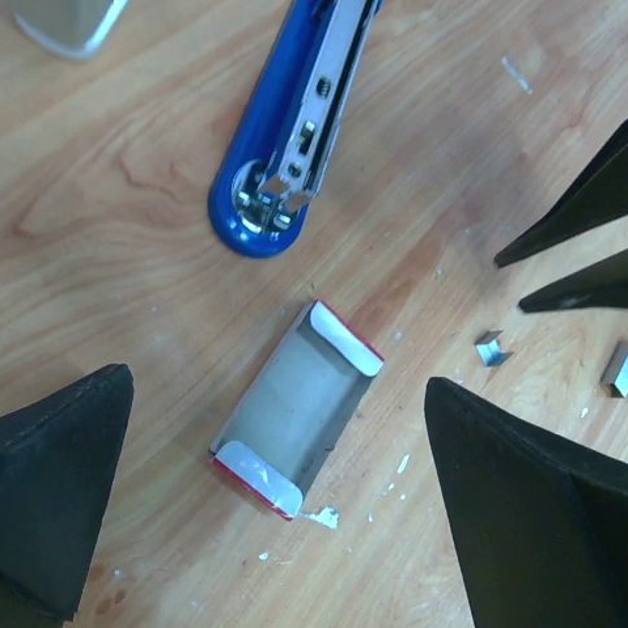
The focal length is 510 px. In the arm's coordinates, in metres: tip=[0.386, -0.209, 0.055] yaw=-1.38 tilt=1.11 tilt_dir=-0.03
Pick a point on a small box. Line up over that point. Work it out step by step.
Small box: pixel (285, 425)
Spot straight below the gripper: (230, 388)
Gap right in the image ~ 0.023 m
Gap up in the image ~ -0.013 m
Image right, in the arm's axes = (cos(yaw), sin(yaw)) = (cos(-1.38), sin(-1.38)) = (0.190, -0.982)
Image up, in the arm's axes = (-sin(yaw), cos(yaw)) = (0.982, 0.190)
Move = gap right * image right + gap up * image up = 0.023 * (0.190, -0.982) + (-0.013) * (0.982, 0.190) = (-0.008, -0.025) m
New position = tip + move = (0.386, -0.209) + (-0.008, -0.025) = (0.378, -0.234) m
Distance to move = sqrt((-0.008)**2 + (-0.025)**2) = 0.026 m
Lined up already (within 0.02 m)? 0.026 >= 0.02, so no
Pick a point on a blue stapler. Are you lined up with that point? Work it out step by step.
Blue stapler: pixel (271, 175)
Spot straight below the gripper: (230, 388)
Gap right in the image ~ -0.001 m
Gap up in the image ~ 0.067 m
Image right, in the arm's axes = (cos(yaw), sin(yaw)) = (cos(-1.38), sin(-1.38)) = (0.190, -0.982)
Image up, in the arm's axes = (-sin(yaw), cos(yaw)) = (0.982, 0.190)
Move = gap right * image right + gap up * image up = -0.001 * (0.190, -0.982) + 0.067 * (0.982, 0.190) = (0.066, 0.014) m
New position = tip + move = (0.386, -0.209) + (0.066, 0.014) = (0.452, -0.195) m
Distance to move = sqrt(0.066**2 + 0.014**2) = 0.067 m
Lined up (within 0.02 m)? 0.067 >= 0.02, so no
